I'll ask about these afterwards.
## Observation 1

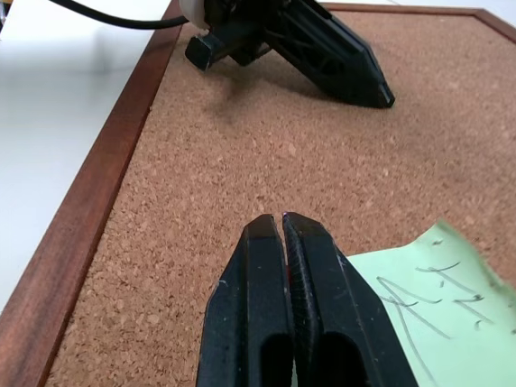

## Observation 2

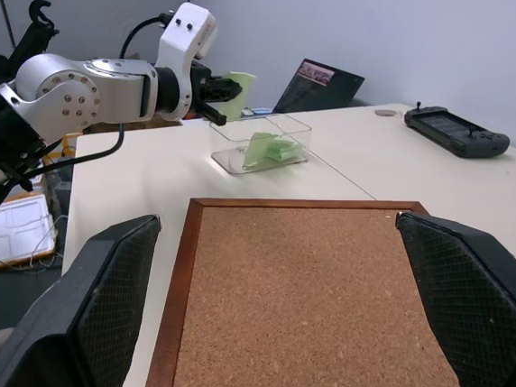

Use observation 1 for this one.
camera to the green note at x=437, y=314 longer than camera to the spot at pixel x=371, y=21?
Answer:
no
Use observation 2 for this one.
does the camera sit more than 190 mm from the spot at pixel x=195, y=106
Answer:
yes
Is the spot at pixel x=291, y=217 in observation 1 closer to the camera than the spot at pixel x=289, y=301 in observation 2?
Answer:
yes
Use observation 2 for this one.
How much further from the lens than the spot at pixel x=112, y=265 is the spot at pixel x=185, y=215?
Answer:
about 344 mm
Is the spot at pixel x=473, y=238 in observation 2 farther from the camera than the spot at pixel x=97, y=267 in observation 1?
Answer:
no
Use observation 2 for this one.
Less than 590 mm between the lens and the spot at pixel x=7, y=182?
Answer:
yes
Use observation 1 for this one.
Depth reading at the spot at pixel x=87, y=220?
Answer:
about 119 mm
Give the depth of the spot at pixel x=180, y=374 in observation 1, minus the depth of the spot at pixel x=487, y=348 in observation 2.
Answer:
21 mm
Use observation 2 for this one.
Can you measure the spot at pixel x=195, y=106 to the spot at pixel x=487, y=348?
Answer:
about 377 mm
